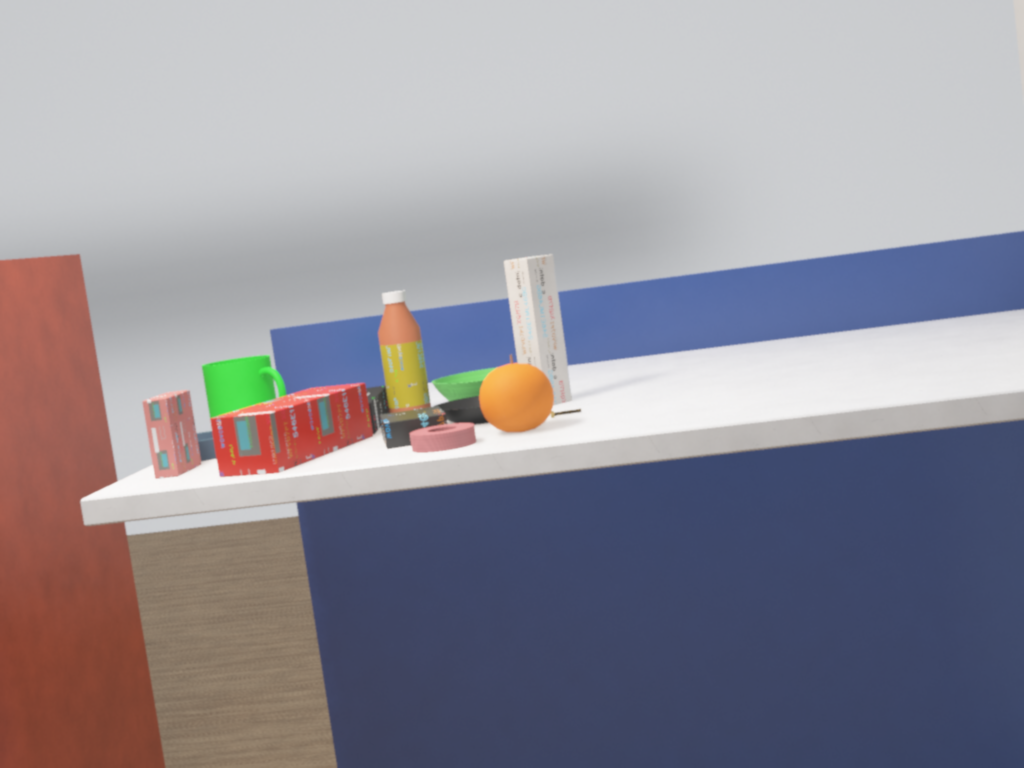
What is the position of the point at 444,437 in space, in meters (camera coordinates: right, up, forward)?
(-0.071, -0.056, 1.539)

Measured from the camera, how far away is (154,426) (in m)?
1.620

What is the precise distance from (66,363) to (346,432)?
785 mm

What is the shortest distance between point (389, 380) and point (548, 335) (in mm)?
224

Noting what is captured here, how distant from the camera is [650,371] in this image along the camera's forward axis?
80.18 inches

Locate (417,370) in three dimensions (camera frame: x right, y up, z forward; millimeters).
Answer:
(-121, 17, 1871)

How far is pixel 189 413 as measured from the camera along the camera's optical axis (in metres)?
1.679

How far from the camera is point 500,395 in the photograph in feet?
5.142

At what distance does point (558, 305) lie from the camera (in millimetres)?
1808

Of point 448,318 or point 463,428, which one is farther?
point 448,318

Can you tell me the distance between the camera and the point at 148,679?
8.007 ft

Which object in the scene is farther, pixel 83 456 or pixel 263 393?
pixel 83 456

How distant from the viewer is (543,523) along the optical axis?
231.5 cm

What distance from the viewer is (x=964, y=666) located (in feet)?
7.415

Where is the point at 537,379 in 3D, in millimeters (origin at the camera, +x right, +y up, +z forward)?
(28, 5, 1577)

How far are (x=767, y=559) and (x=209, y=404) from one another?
0.908 m

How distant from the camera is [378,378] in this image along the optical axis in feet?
7.610

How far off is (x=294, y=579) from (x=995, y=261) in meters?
3.420

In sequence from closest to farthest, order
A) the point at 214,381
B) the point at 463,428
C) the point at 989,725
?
1. the point at 463,428
2. the point at 214,381
3. the point at 989,725

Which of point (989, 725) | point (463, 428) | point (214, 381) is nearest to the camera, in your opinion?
point (463, 428)

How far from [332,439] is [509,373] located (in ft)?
0.745

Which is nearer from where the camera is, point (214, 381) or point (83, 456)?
point (214, 381)

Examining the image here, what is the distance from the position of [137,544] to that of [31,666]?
4.308m
